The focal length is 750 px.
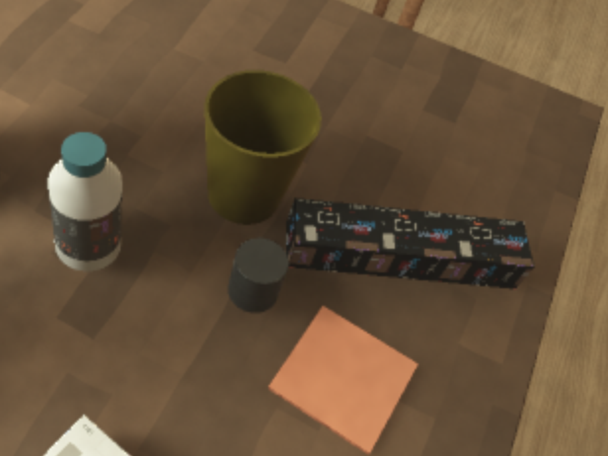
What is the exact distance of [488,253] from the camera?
621mm

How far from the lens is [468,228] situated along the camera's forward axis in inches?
24.88

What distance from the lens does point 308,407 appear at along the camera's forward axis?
1.797 ft

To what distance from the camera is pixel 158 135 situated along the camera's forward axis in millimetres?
670

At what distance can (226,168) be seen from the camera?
56.9 centimetres

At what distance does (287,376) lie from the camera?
1.831ft

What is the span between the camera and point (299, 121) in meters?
0.605

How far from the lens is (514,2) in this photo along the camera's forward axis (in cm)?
196.3

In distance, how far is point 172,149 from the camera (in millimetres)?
664
